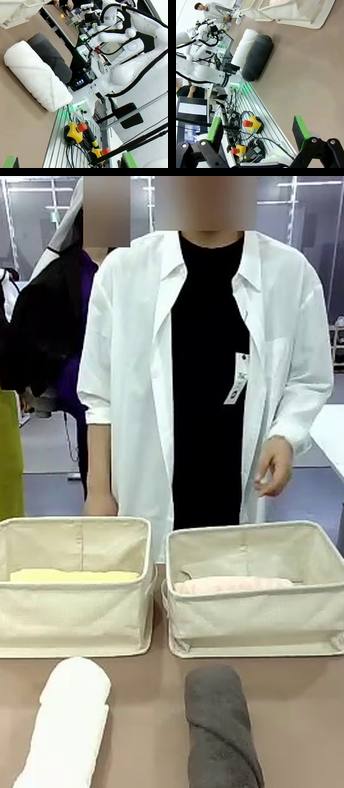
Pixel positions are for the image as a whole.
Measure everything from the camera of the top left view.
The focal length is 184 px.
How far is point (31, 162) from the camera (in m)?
0.369
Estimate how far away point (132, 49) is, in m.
3.915
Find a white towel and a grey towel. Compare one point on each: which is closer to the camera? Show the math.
White towel: pixel (36, 75), depth ≈ 45.9 cm
Grey towel: pixel (50, 56), depth ≈ 61.6 cm
Compare the depths: 45.9 < 61.6
Answer: white towel
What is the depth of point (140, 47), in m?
3.878
